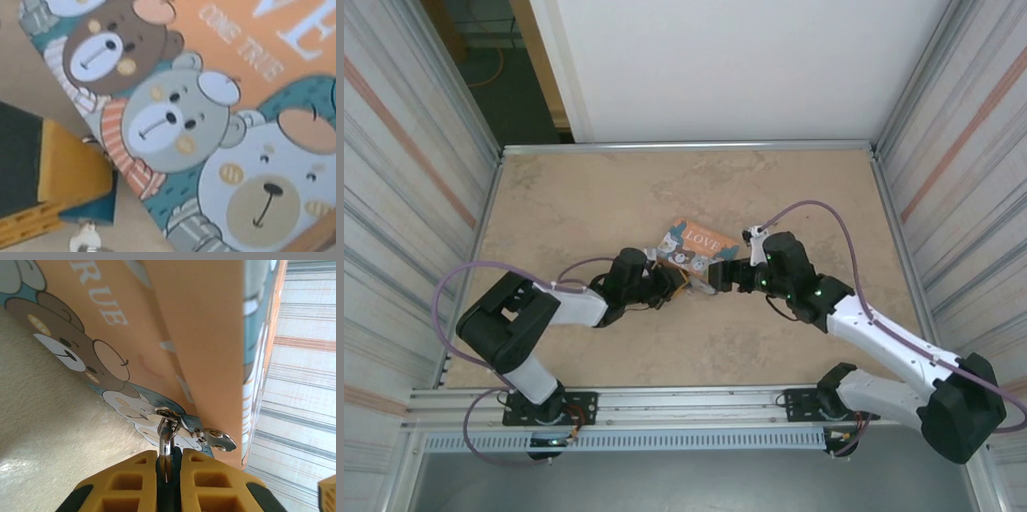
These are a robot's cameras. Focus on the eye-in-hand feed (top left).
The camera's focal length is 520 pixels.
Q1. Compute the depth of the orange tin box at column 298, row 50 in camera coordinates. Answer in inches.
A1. 7.8 inches

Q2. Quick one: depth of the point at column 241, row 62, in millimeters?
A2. 206 millimeters

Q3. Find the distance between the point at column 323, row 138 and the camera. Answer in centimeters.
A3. 18.5 centimeters

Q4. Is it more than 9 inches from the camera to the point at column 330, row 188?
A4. No

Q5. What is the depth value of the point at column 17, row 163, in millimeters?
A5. 202 millimeters

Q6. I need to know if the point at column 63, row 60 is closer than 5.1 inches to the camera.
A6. No

